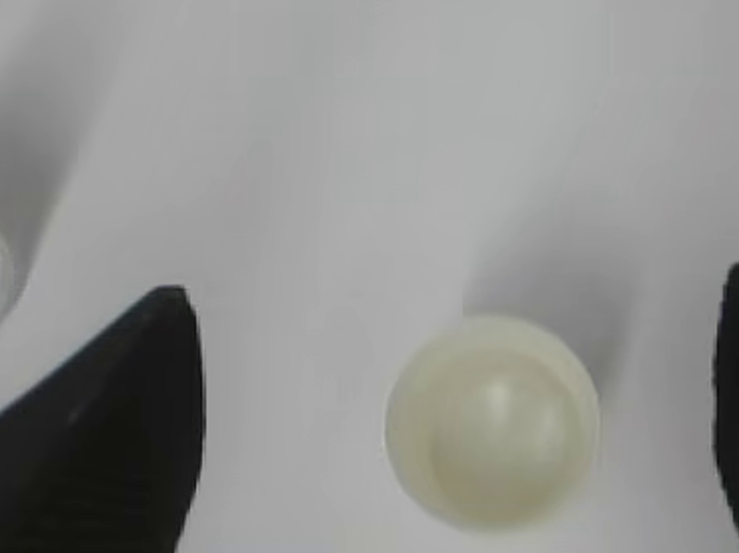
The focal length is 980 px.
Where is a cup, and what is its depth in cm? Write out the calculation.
Position in the image: (493, 423)
Edge pixels: (416, 502), (569, 349)
Size in pixels = √((569 − 416)² + (502 − 349)²) = 216 px
Physical size ≈ 7.5 cm
Depth = focal length × physical size ÷ size in pixels = 980 × 7.5 ÷ 216 = 34.0 cm
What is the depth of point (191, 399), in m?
0.113
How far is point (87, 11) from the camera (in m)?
0.535
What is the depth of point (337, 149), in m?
0.484
